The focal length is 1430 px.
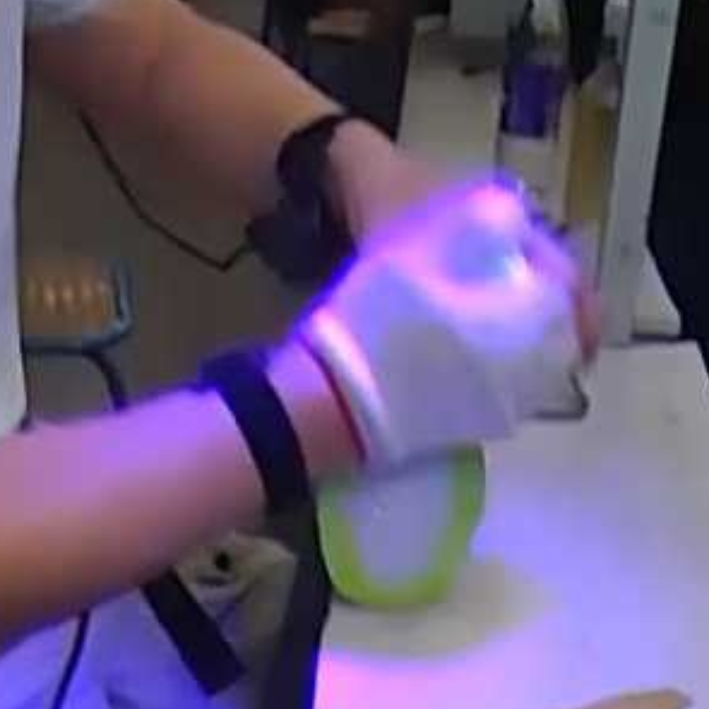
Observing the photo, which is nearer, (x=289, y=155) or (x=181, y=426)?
(x=181, y=426)

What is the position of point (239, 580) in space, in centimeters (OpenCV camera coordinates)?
(-8.7, 17.1, 108.2)

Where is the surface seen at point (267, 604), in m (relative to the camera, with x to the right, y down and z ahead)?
(-0.067, 0.190, 1.088)

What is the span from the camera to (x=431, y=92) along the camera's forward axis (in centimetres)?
207.8

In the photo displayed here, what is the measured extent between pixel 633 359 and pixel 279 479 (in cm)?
45.8

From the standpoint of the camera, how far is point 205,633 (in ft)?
3.259

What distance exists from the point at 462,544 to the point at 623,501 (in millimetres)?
163

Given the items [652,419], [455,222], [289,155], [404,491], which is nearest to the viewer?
[455,222]

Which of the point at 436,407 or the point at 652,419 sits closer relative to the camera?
the point at 436,407

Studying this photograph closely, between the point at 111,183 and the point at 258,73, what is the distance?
18.0 centimetres

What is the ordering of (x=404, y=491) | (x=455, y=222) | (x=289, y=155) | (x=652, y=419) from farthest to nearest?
(x=652, y=419), (x=289, y=155), (x=404, y=491), (x=455, y=222)

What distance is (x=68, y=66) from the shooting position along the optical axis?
3.228 ft

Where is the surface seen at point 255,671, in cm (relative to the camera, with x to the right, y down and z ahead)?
(-7.1, 22.4, 100.4)

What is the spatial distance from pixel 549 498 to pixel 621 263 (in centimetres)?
32.0

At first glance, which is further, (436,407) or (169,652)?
(169,652)

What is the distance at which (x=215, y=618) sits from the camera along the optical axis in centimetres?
100.4

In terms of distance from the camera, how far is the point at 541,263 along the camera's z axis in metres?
0.667

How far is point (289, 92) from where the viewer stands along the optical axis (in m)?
0.932

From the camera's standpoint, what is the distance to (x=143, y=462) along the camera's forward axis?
0.641 metres

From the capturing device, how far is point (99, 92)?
988 millimetres

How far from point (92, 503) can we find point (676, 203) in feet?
1.942

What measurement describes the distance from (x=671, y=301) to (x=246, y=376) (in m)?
0.549

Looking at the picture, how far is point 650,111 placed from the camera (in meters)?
1.090
